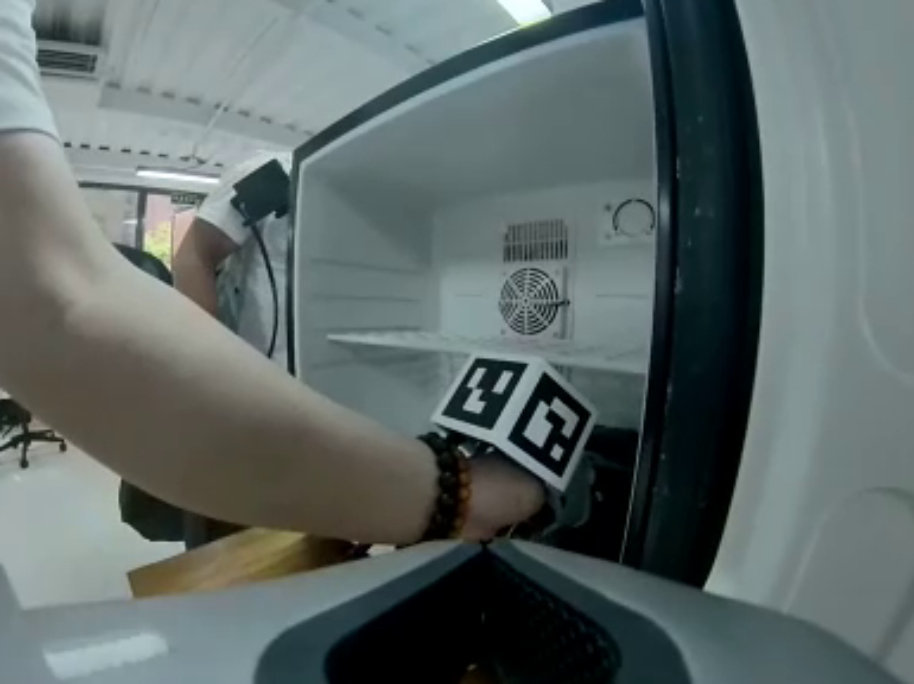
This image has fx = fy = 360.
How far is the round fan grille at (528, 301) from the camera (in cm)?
43.2
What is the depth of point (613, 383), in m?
0.39
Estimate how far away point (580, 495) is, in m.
0.24
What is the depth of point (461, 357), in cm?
51.0
